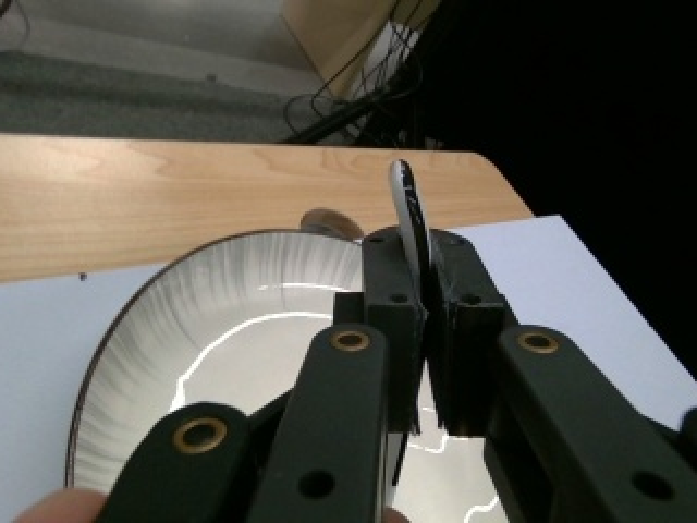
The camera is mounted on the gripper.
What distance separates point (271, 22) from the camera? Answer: 76.1 in
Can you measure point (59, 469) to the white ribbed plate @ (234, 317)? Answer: 3.0 in
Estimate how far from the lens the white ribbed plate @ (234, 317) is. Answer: 7.8 in
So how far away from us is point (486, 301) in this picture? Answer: 3.2 in
